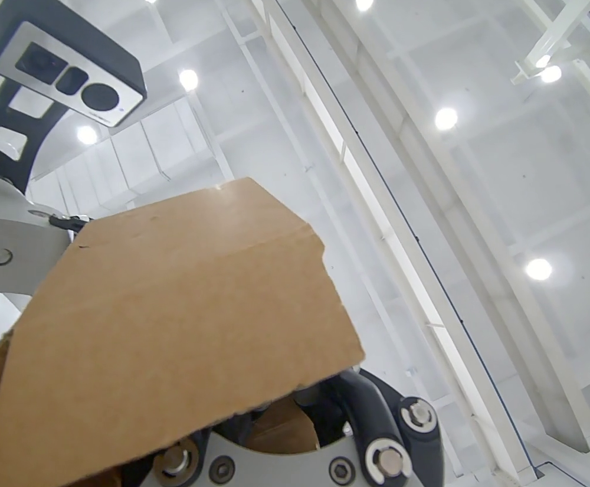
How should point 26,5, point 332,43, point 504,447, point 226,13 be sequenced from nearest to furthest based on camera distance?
point 26,5
point 504,447
point 332,43
point 226,13

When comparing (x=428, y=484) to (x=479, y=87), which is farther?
(x=479, y=87)

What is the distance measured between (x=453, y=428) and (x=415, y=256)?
230.4cm

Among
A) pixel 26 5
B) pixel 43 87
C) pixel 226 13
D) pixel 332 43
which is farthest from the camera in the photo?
pixel 226 13

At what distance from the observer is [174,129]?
172.79 inches

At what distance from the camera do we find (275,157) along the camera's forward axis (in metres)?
4.284

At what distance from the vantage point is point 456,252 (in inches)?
140.49

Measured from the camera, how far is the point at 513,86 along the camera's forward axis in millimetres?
3536

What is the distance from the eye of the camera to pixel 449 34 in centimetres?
374.2

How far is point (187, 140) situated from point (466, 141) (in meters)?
3.780

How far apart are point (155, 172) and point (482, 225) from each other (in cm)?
446.5

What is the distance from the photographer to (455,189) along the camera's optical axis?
327.2 centimetres

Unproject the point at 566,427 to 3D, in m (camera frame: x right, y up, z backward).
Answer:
(3.129, -2.068, -2.901)

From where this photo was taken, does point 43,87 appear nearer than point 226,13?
Yes

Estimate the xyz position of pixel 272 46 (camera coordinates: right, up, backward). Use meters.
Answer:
(-0.339, 2.911, -4.365)

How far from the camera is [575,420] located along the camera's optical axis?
2.766 metres

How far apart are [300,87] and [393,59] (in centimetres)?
124.0

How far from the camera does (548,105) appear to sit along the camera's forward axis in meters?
3.450

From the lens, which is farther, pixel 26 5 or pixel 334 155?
pixel 334 155

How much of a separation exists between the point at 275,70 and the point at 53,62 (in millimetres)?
4981

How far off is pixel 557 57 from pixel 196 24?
4886 millimetres

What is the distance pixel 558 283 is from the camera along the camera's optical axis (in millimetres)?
3214

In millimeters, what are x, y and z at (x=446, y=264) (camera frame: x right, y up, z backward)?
(1933, -270, -3641)
